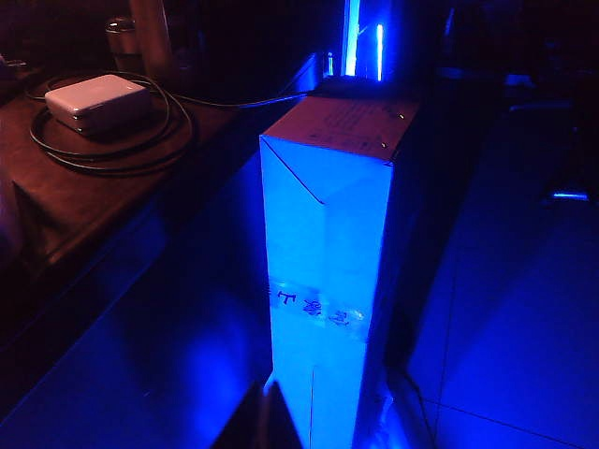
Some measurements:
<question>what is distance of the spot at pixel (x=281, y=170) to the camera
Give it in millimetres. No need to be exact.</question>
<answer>Approximately 365 mm.</answer>
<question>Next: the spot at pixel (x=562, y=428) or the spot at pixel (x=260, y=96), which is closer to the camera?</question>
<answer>The spot at pixel (x=260, y=96).</answer>
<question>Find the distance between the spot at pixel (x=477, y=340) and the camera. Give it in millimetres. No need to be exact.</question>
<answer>Approximately 1162 mm.</answer>
